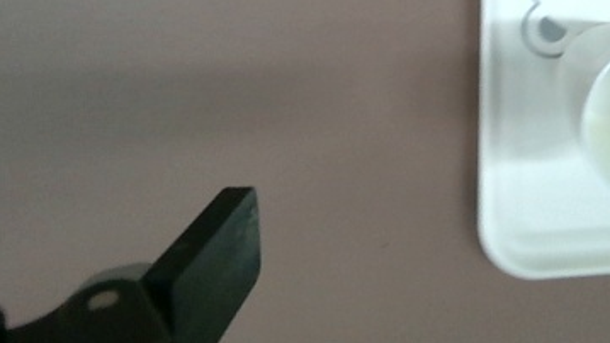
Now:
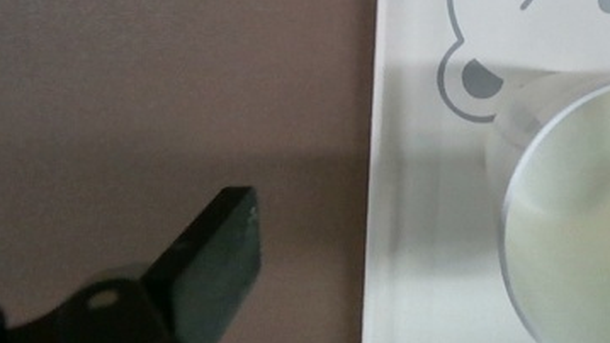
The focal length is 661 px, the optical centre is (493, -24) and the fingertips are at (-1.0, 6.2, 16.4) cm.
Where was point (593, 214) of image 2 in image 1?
out of view
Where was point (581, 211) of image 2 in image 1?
out of view
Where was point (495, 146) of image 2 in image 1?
[562, 74]
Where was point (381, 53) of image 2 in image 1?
[485, 15]
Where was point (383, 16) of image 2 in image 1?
out of view
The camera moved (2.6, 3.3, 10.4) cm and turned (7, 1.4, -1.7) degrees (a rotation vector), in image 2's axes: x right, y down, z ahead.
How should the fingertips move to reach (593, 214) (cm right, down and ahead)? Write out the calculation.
In image 1: out of view, so can't triangulate
Depth by eye ≈ 24.2 cm
Right of the camera = (x - centre x) · depth / focal length = (593 - 493) · 24.2 / 661 = 3.7 cm
Down from the camera = (y - centre y) · depth / focal length = (214 - (-24)) · 24.2 / 661 = 8.7 cm
From the fingertips = (right, down, depth) - fingertips = (3.7, 8.7, 24.2) - (-1.0, 6.2, 16.4) = (4.7, 2.5, 7.8) cm
Would closing now pinch that exact spot? no
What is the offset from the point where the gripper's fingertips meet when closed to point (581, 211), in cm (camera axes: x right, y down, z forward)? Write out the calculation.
In image 1: out of view, so can't triangulate
Depth by eye ≈ 24.2 cm
Right of the camera = (x - centre x) · depth / focal length = (581 - 493) · 24.2 / 661 = 3.2 cm
Down from the camera = (y - centre y) · depth / focal length = (211 - (-24)) · 24.2 / 661 = 8.6 cm
From the fingertips = (right, down, depth) - fingertips = (3.2, 8.6, 24.2) - (-1.0, 6.2, 16.4) = (4.2, 2.4, 7.8) cm
Would closing now pinch that exact spot? no
